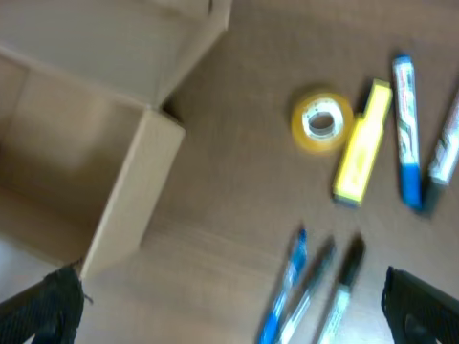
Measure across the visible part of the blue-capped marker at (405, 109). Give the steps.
Physical span ≈ 14.4 cm
Edge pixels: (402, 54), (412, 207)
Span in pixels = √((412 - 402)² + (207 - 54)²) = 153 px
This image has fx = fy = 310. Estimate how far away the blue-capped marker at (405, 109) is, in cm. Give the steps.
Distance = focal length · physical span / span in pixels = 310 · 14.4 / 153 = 29.2 cm
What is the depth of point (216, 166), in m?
0.317
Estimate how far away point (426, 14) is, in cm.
29.9
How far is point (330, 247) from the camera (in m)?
0.306
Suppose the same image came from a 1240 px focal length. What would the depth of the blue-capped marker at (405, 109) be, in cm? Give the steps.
Distance = focal length · physical span / span in pixels = 1240 · 14.4 / 153 = 116.7 cm
